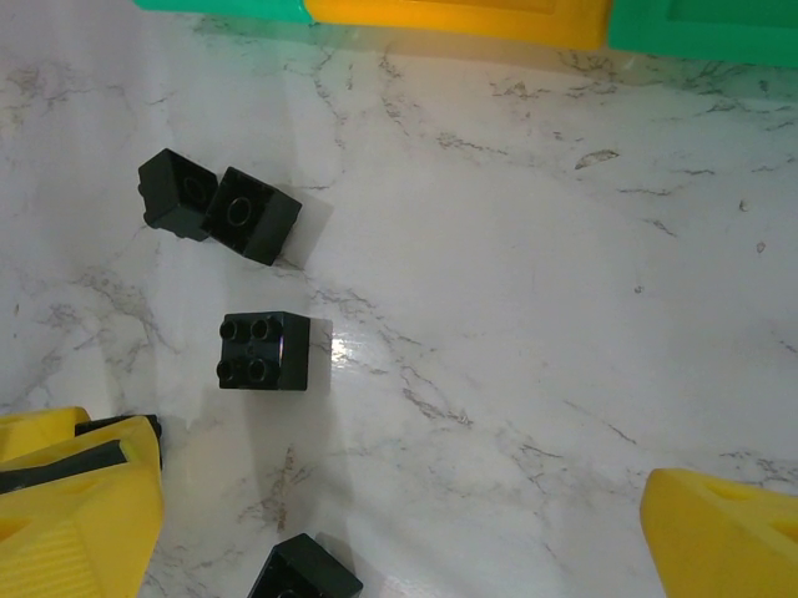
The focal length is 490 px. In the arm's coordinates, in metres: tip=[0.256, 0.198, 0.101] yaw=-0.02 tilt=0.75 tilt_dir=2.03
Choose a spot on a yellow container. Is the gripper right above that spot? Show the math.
Yellow container: pixel (569, 24)
Spot straight below the gripper: (503, 456)
Error right in the image ~ 0.035 m
Error up in the image ~ 0.134 m
Image right, in the arm's axes = (cos(yaw), sin(yaw)) = (cos(-0.02), sin(-0.02)) = (1.000, -0.020)
Image up, in the arm's axes = (-sin(yaw), cos(yaw)) = (0.020, 1.000)
Move = error right * image right + error up * image up = 0.035 * (1.000, -0.020) + 0.134 * (0.020, 1.000) = (0.038, 0.133) m
New position = tip + move = (0.256, 0.198) + (0.038, 0.133) = (0.294, 0.331) m
Distance to move = sqrt(0.038**2 + 0.133**2) = 0.138 m
Lined up (within 0.02 m)? 0.138 >= 0.02, so no
